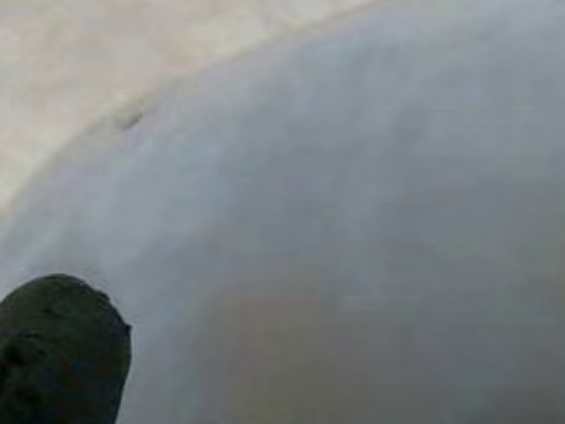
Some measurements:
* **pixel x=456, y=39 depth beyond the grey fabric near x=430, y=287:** 3.8 cm
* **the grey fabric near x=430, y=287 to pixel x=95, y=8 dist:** 62.8 cm
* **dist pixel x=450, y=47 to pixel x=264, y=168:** 5.1 cm
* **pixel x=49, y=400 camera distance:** 7.5 cm
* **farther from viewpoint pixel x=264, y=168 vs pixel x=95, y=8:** pixel x=95, y=8
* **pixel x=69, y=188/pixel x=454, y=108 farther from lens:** pixel x=69, y=188
